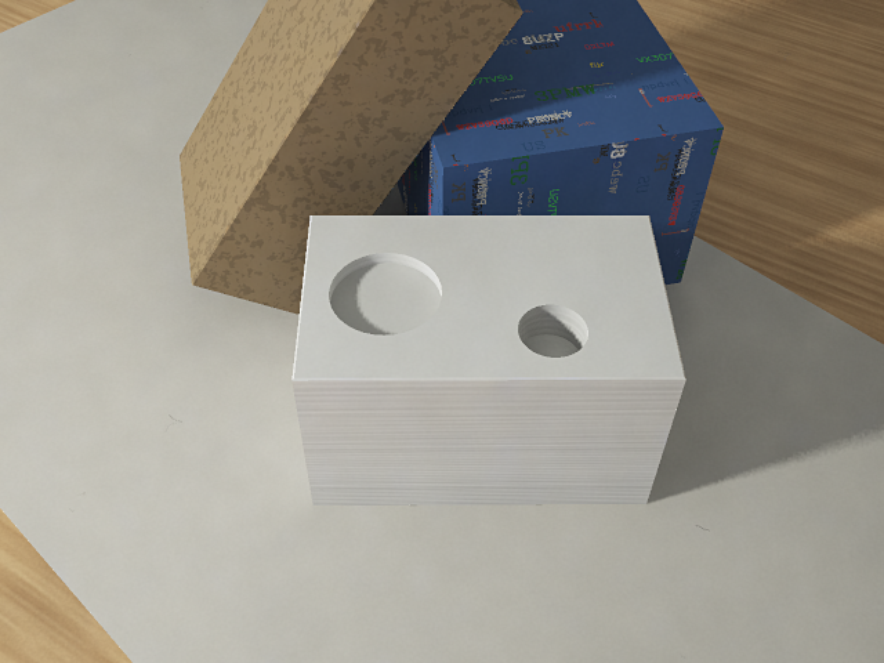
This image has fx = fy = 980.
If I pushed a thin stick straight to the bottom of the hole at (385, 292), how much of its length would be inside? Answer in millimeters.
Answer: 4 mm
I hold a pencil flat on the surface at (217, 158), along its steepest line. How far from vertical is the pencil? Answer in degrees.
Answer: 34 deg
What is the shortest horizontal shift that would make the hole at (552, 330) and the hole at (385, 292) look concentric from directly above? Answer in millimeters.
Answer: 43 mm
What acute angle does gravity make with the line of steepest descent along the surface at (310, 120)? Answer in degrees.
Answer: 0 deg
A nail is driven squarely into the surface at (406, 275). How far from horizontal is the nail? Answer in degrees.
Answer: 90 deg
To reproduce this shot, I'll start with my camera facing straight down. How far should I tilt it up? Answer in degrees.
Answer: 41 deg
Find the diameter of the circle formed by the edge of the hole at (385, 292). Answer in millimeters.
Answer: 28 mm
